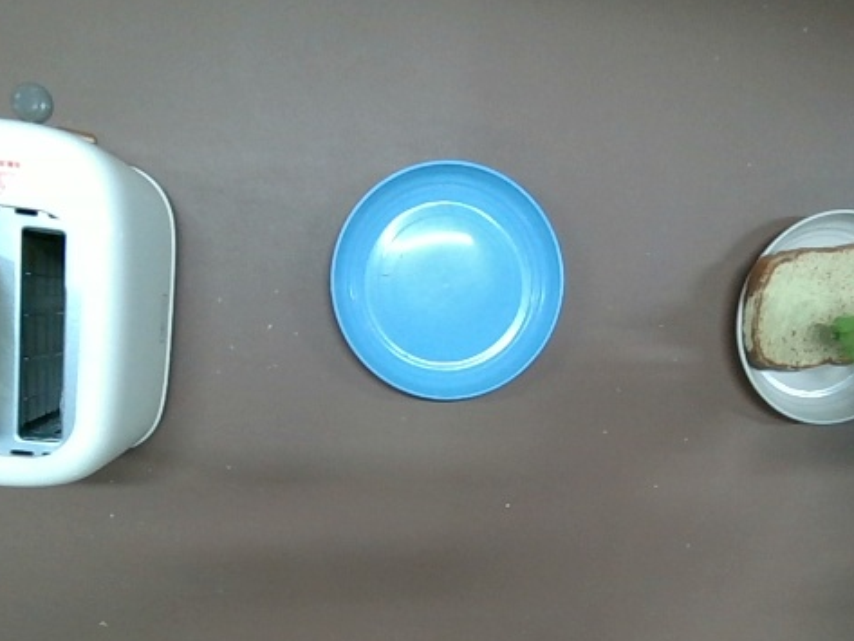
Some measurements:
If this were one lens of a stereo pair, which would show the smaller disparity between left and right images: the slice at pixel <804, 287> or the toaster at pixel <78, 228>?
the slice
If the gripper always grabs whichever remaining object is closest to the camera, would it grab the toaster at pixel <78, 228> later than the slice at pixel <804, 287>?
no
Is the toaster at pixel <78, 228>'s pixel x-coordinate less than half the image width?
yes
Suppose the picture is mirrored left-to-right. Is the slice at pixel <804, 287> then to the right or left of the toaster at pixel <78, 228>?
left
